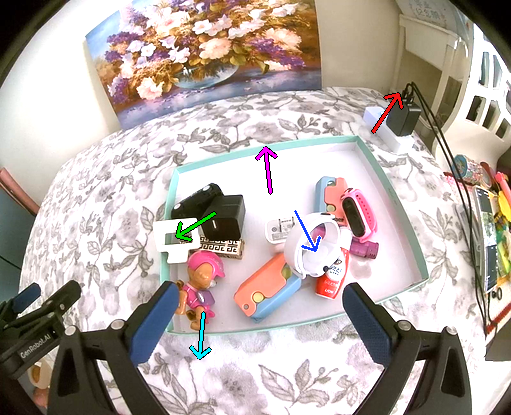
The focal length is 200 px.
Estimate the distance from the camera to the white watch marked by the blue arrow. The white watch marked by the blue arrow sits about 18.4 cm away.
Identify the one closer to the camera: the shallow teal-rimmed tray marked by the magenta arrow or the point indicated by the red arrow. The shallow teal-rimmed tray marked by the magenta arrow is nearer the lens.
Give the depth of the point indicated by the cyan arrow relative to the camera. About 17.6 cm from the camera.
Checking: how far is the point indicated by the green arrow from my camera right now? I'd estimate 24.8 cm.
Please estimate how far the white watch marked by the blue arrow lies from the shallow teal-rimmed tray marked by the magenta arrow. About 16.6 cm.
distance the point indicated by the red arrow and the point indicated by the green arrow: Roughly 66.5 cm in a straight line.
